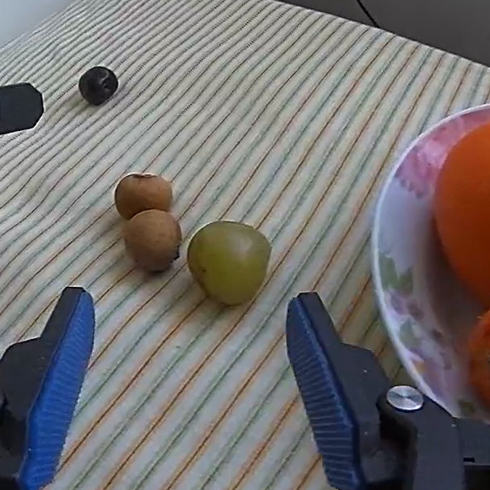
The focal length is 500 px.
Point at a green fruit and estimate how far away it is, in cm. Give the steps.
Pixel: (227, 255)
Edges: (190, 241), (264, 278)
Span in the image = √((264 - 190)² + (278 - 241)²) = 83 px
Real span ≈ 3.3 cm
Distance from the camera = focal length · real span / span in the image = 500 · 3.3 / 83 = 19.9 cm
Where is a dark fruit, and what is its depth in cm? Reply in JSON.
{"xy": [98, 84], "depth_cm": 30.6}
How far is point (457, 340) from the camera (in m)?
0.151
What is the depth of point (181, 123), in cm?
28.4
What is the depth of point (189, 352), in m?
0.185
